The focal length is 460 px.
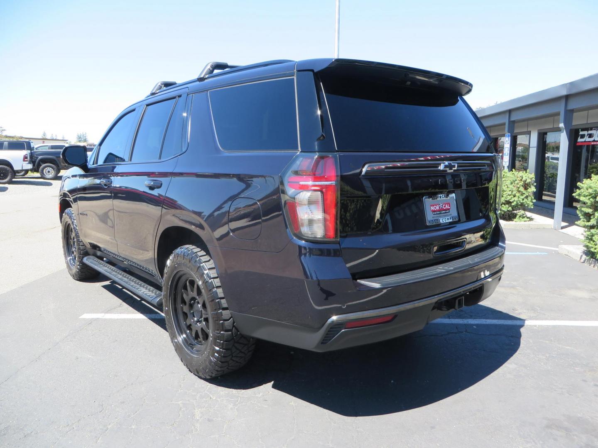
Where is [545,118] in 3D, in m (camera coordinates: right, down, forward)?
(7.93, -3.41, 14.73)

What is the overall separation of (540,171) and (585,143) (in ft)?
10.4

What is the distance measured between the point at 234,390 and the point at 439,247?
5.53 feet

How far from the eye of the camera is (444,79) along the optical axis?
3.07m

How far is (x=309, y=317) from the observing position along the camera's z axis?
2.39 metres

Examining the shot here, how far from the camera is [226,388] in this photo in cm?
318

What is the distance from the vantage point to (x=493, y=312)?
4648mm

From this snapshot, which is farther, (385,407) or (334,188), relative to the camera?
(385,407)

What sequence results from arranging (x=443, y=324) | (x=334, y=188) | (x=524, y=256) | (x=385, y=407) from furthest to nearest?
(x=524, y=256), (x=443, y=324), (x=385, y=407), (x=334, y=188)

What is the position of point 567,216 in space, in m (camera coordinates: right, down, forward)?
(7.57, -0.22, 12.88)

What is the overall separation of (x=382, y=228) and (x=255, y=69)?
54.7 inches

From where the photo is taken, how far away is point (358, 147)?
8.29ft

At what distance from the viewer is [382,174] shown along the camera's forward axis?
2482 millimetres

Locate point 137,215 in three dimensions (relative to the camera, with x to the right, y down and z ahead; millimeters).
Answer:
(-1349, -74, 3820)

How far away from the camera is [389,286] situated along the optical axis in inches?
95.7

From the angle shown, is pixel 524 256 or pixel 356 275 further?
pixel 524 256

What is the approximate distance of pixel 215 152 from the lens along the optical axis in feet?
10.0

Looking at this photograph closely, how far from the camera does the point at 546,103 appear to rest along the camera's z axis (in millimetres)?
11672

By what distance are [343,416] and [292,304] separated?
89cm

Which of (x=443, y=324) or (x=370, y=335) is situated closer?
(x=370, y=335)

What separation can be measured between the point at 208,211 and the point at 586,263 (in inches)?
245

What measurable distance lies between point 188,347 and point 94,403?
0.69 metres

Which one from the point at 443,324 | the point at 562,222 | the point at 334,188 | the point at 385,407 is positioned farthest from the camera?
the point at 562,222
